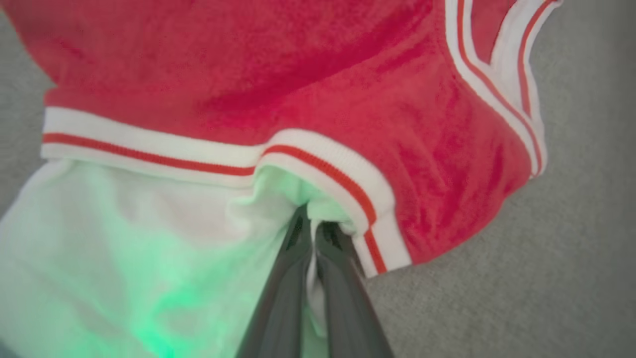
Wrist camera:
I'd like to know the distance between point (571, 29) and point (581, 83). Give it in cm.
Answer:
It comes to 3.9 cm.
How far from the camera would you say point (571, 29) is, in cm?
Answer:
Its depth is about 13.4 cm.
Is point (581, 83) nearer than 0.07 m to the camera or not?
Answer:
nope
